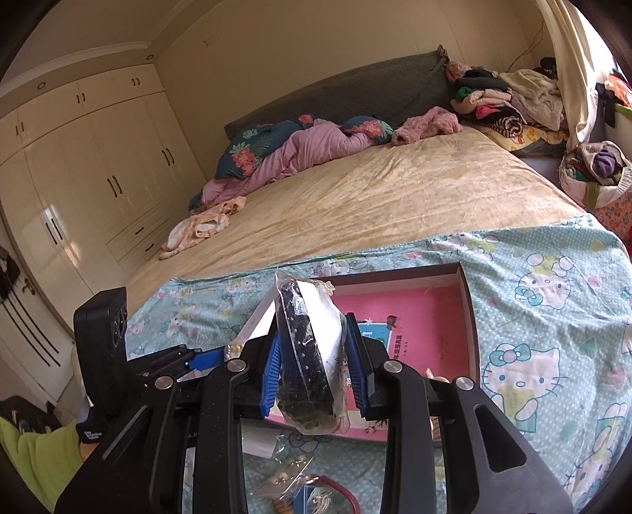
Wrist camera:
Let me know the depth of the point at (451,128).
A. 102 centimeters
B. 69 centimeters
A

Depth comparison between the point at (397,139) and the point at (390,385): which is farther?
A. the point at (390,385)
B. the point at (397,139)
B

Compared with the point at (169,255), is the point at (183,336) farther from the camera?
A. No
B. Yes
A

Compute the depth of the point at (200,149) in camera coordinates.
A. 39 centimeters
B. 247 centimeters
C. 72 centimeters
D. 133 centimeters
B

